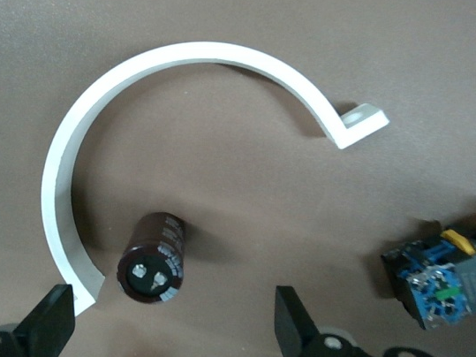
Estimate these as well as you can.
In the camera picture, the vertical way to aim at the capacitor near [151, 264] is up.
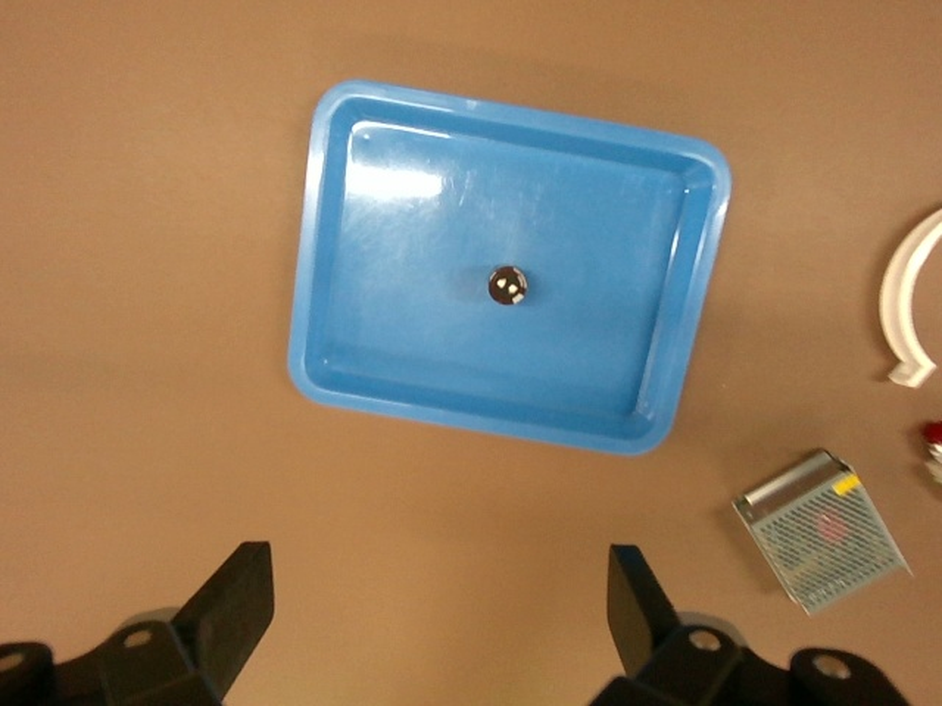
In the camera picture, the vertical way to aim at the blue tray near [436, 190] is up.
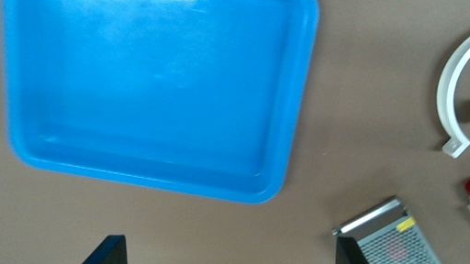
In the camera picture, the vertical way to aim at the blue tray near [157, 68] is up.
